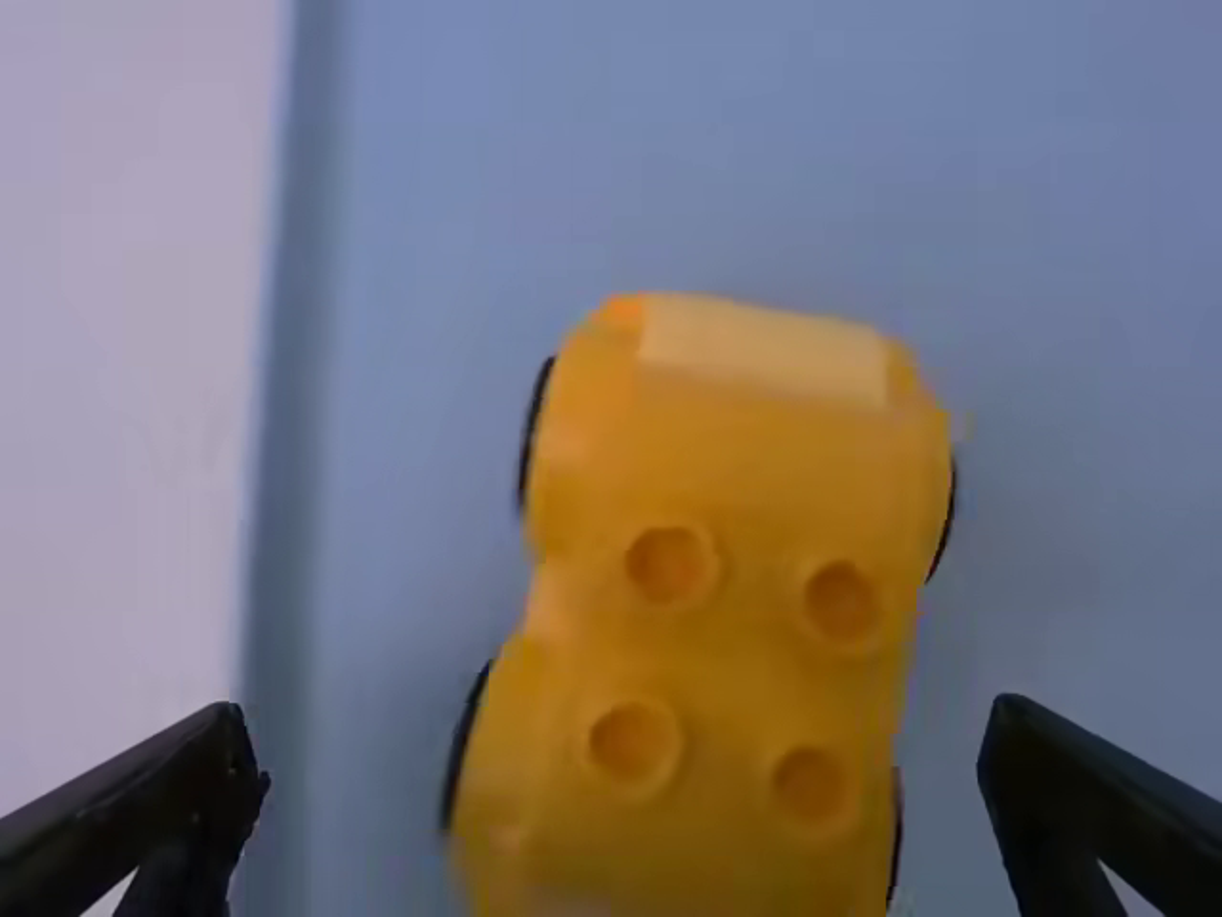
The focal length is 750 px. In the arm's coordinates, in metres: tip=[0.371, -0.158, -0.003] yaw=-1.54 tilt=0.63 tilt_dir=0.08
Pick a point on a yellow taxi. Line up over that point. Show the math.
Yellow taxi: at (736, 478)
Where the gripper would land: (618, 742)
Error right in the image ≈ 0.013 m
Error up in the image ≈ 0.030 m
Image right, in the arm's axes = (cos(yaw), sin(yaw)) = (cos(-1.54), sin(-1.54)) = (0.031, -1.000)
Image up, in the arm's axes = (-sin(yaw), cos(yaw)) = (1.000, 0.031)
Move = error right · image right + error up · image up = 0.013 · (0.031, -1.000) + 0.030 · (1.000, 0.031) = (0.030, -0.012) m
Goal = tip + move = (0.371, -0.158) + (0.030, -0.012) = (0.401, -0.170) m
Length of the move = √(0.030² + (-0.012)²) = 0.032 m
Lined up before the move (within 0.02 m)? 0.032 ≥ 0.02, so no
